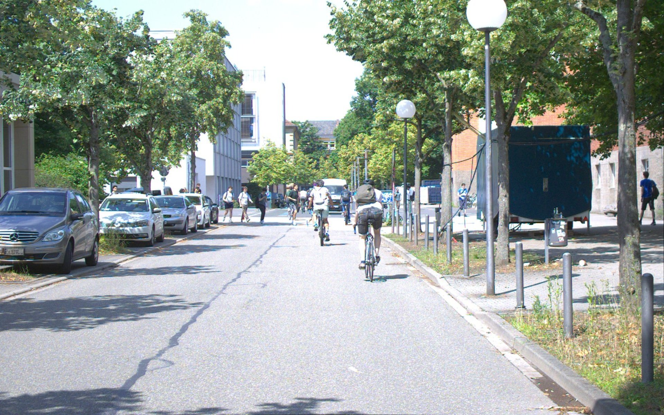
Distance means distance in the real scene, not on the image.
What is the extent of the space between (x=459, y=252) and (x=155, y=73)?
48.9 feet

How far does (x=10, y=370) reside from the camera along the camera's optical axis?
10302 millimetres

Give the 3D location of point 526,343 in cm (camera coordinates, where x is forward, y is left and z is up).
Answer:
(1115, -185, -132)

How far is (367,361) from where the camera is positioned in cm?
1067

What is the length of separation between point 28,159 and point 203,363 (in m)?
25.8

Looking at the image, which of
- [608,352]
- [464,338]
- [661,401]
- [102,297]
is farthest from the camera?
[102,297]

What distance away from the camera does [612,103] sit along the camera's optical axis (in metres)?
30.2

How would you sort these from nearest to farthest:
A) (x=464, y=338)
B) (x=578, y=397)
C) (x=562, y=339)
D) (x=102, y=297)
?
1. (x=578, y=397)
2. (x=562, y=339)
3. (x=464, y=338)
4. (x=102, y=297)

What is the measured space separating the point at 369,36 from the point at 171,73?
33.8ft

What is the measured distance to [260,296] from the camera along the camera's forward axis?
16978 millimetres

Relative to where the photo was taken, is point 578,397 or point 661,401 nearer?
point 661,401

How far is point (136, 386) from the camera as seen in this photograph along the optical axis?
923cm

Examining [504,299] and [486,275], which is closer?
[504,299]

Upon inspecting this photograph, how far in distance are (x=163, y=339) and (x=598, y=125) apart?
2658 cm

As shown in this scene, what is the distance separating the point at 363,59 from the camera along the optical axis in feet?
98.9

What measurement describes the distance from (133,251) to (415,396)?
21.2 meters

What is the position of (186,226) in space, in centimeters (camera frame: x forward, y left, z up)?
(4131, 498, -78)

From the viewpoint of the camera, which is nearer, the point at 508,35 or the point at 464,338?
the point at 464,338

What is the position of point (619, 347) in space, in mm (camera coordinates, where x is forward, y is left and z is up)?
(10493, -2565, -1264)

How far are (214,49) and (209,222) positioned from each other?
8.99 metres

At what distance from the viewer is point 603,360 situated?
970 cm

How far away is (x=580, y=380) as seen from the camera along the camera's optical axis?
9.02 meters

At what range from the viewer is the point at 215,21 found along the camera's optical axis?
5291 centimetres
